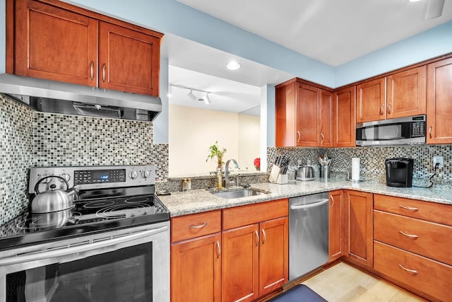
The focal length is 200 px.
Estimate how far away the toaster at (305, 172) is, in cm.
270.9
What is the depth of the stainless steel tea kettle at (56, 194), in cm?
120.9
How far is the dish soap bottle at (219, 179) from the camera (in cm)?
211.1
